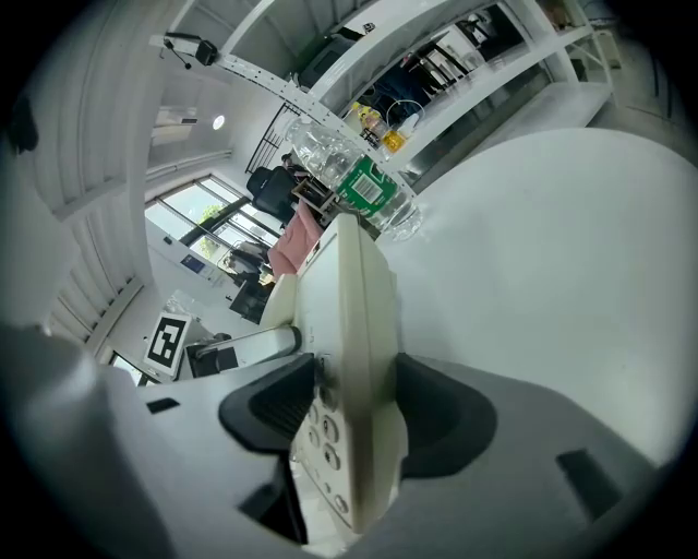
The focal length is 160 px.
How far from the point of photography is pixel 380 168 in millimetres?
179

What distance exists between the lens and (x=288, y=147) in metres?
5.08

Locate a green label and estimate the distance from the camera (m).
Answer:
(365,180), 0.173 m

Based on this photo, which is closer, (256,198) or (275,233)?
(256,198)

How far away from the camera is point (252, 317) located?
8.995 ft

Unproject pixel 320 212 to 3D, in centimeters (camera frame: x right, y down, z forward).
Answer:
(-26.7, -55.8, 139.9)

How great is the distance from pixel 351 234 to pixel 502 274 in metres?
0.12

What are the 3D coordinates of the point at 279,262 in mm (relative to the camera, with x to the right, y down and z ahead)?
(-579, -101, 1289)

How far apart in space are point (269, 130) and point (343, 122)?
701.9cm

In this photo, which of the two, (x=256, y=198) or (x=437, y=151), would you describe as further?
(x=256, y=198)

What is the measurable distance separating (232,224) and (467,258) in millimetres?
5847

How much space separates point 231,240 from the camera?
4.09m

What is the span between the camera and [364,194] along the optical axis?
7.23 inches

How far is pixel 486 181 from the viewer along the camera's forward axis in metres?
0.15

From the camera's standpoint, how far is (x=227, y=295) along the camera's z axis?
2767mm

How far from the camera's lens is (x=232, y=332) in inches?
88.59

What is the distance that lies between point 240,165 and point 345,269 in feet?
26.57

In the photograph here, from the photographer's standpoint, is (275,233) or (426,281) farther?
(275,233)
